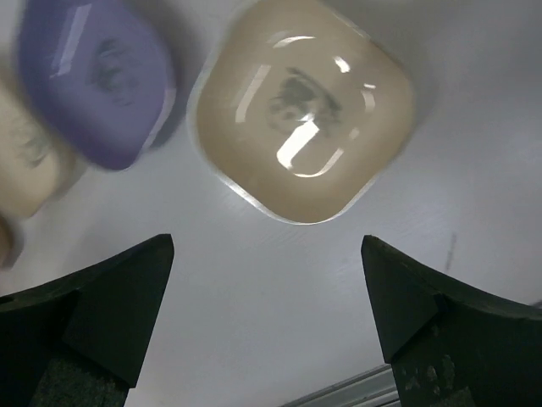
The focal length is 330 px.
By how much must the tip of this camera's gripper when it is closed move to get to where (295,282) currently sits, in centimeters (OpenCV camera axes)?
(2.3, 6.2, 18.2)

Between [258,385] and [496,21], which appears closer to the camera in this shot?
[496,21]

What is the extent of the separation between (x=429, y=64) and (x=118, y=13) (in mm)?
248

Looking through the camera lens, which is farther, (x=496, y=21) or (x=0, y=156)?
(x=0, y=156)

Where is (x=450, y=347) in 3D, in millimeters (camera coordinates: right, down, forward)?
(38, 32, 73)

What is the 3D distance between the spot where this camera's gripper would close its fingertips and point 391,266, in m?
0.058

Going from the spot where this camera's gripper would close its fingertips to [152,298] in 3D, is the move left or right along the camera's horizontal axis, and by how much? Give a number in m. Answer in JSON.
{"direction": "left", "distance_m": 0.043}

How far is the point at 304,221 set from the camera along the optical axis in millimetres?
263

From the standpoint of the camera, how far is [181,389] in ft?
1.532

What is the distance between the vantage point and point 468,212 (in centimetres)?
25.5

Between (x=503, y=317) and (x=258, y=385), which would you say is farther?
(x=258, y=385)

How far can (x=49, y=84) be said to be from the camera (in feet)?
1.021

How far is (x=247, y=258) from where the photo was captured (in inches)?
13.29

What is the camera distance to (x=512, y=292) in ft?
0.880

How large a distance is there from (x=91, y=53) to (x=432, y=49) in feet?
0.933

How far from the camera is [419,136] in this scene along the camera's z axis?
244mm

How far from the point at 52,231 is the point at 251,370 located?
0.994 feet

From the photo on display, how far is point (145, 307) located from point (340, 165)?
187 mm

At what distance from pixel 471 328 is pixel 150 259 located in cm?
10.6

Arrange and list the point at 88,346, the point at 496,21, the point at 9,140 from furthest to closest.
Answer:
the point at 9,140 → the point at 496,21 → the point at 88,346

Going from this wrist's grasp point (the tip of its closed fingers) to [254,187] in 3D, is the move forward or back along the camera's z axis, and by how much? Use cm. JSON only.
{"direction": "forward", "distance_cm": 13.0}

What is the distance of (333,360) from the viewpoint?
35.9 cm

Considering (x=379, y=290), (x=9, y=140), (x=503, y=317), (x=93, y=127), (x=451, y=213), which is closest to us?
(x=503, y=317)

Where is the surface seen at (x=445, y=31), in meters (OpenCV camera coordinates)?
(0.108, -0.110, 0.214)

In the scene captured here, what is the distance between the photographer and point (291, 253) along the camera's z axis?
319 millimetres

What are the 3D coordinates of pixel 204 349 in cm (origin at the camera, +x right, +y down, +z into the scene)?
(-9.3, 18.7, 41.7)

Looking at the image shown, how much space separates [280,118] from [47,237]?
0.357m
